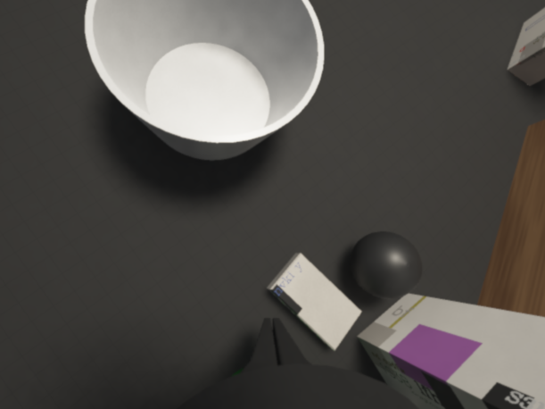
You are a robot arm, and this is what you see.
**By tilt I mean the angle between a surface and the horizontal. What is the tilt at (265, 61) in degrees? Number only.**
78

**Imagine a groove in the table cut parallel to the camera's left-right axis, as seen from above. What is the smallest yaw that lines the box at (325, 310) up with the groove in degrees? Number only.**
42

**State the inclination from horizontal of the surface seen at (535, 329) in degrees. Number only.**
90

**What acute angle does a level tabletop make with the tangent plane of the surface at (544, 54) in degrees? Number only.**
90

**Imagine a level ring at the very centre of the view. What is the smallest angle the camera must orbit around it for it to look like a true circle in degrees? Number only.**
18

